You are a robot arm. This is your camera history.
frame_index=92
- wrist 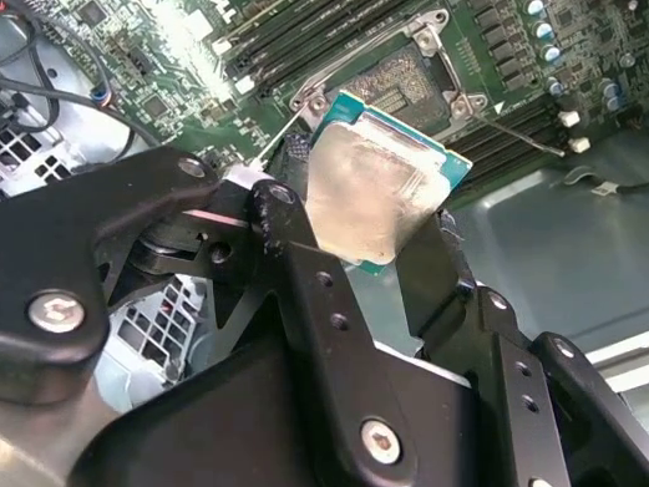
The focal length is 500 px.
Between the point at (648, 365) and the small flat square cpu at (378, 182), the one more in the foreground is the small flat square cpu at (378, 182).
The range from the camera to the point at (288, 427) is 7 centimeters.
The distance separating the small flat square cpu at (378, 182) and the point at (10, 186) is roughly 25 centimeters.
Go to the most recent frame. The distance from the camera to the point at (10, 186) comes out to 29 centimeters.
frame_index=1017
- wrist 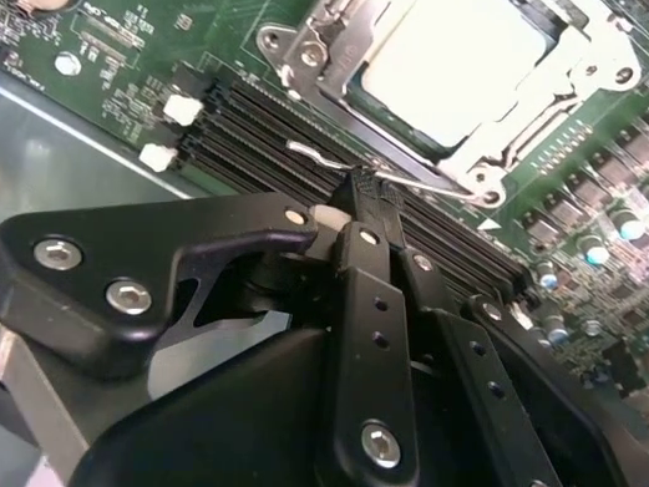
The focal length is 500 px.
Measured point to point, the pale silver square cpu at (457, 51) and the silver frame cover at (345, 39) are 3 centimeters apart.
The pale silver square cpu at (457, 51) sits 14 centimeters from the camera.
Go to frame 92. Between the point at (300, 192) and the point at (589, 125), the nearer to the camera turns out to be the point at (300, 192).
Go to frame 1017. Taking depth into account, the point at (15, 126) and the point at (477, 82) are 15 centimeters apart.
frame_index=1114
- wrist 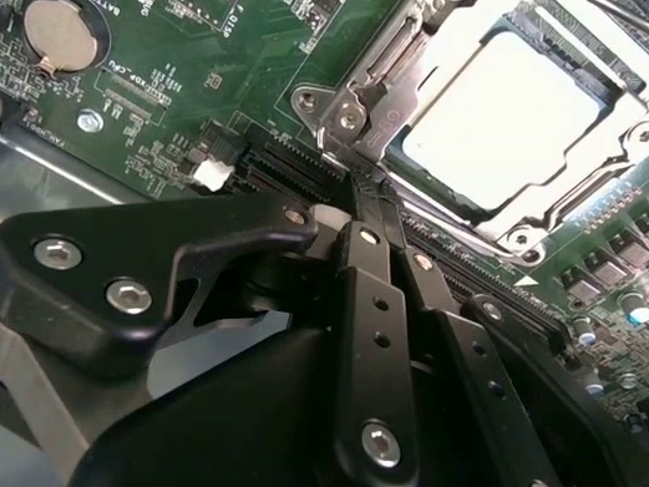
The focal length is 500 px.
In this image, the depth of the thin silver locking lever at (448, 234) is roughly 17 centimeters.
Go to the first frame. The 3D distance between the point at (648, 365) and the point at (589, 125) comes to 16 centimeters.
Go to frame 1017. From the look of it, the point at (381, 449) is 6 centimeters from the camera.
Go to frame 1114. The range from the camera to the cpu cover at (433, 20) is 12 centimeters.
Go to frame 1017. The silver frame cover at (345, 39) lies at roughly 14 centimeters from the camera.
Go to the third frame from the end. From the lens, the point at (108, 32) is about 27 centimeters away.
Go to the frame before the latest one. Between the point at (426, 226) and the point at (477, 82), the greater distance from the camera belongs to the point at (426, 226).
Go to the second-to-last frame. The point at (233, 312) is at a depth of 11 centimeters.
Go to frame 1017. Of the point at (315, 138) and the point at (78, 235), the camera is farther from the point at (315, 138).
